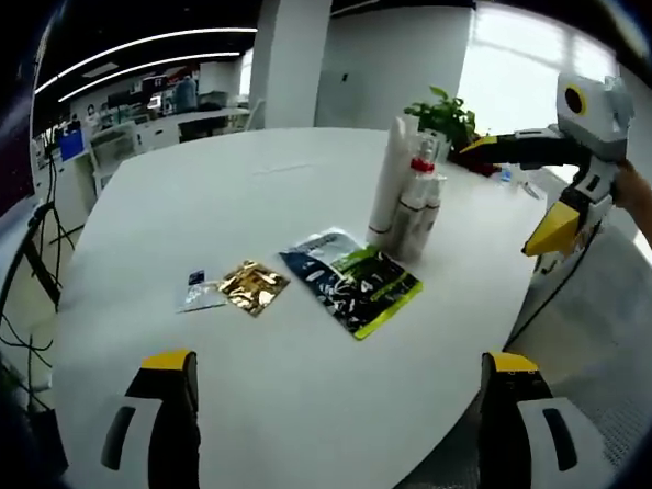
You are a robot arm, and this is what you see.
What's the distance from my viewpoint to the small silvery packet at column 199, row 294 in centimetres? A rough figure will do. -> The estimated depth of the small silvery packet at column 199, row 294 from the camera is 23 cm.
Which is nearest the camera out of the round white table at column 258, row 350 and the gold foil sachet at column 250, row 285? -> Of the round white table at column 258, row 350 and the gold foil sachet at column 250, row 285, the one in front from the camera's view is the round white table.
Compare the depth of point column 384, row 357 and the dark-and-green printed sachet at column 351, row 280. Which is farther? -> Between point column 384, row 357 and the dark-and-green printed sachet at column 351, row 280, the object deeper in the scene is the dark-and-green printed sachet at column 351, row 280.
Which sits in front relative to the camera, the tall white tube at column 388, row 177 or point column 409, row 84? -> Of the tall white tube at column 388, row 177 and point column 409, row 84, the one in front from the camera's view is the tall white tube at column 388, row 177.
